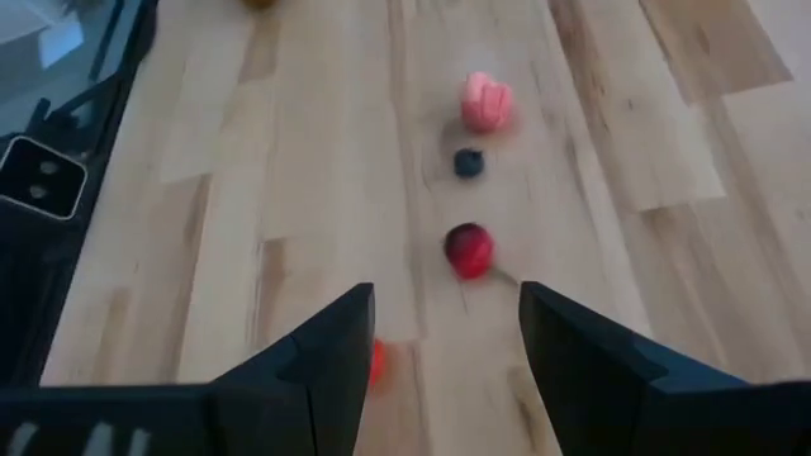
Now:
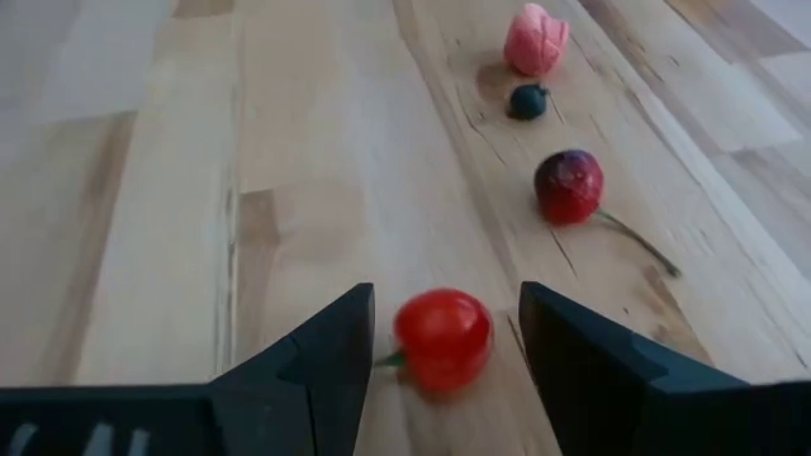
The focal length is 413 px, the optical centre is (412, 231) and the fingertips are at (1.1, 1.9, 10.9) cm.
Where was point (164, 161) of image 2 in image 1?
[225, 212]
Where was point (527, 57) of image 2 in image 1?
[473, 122]
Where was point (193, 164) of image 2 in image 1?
[240, 215]
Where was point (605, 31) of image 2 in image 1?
[571, 70]
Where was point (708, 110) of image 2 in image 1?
[641, 163]
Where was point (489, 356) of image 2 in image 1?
[394, 379]
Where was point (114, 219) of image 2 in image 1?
[198, 256]
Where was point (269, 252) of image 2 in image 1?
[277, 286]
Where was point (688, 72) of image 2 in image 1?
[639, 118]
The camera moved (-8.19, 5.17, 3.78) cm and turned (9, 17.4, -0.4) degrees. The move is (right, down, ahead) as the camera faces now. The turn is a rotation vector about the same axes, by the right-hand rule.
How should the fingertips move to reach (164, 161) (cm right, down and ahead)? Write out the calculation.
Match in image 1: (225, 212)
Lens distortion: small
Corrected for the turn = (225, 212) rotated by (-9, -17.4, 0.4) degrees = (41, 279)
Parallax in x = 41 − 164 = -123 px
Pixels from centre = 41 − 412 = -371 px
Depth = (focal length × move right − pixels from centre × move ahead) / parallax = (413 × (-8.19) − (-371) × 3.78) / (-123) = (-3382.47 − (-1402.38)) / (-123) = -1980.09 / (-123) = 16.1 cm
Right of the camera ≈ -9.8 cm
Down from the camera ≈ -2.8 cm
Offset = (right, down, depth) − fingertips = (-9.8, -2.8, 16.1) − (1.1, 1.9, 10.9) = (-10.9, -4.7, 5.2) cm
Between the fingers? no
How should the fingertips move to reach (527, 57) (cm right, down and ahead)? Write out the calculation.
Match in image 1: (473, 122)
Lens distortion: small
Corrected for the turn = (473, 122) rotated by (-9, -17.4, 0.4) degrees = (347, 189)
Parallax in x = 347 − 527 = -180 px
Pixels from centre = 347 − 412 = -65 px
Depth = (focal length × move right − pixels from centre × move ahead) / parallax = (413 × (-8.19) − (-65) × 3.78) / (-180) = (-3382.47 − (-245.7)) / (-180) = -3136.77 / (-180) = 17.4 cm
Right of the camera = (x − centre x) × depth / focal length = (527 − 412) × 17.4 / 413 = 4.8 cm
Down from the camera = (y − centre y) × depth / focal length = (57 − 231) × 17.4 / 413 = -7.3 cm
Offset = (right, down, depth) − fingertips = (4.8, -7.3, 17.4) − (1.1, 1.9, 10.9) = (3.7, -9.2, 6.5) cm
Between the fingers? no
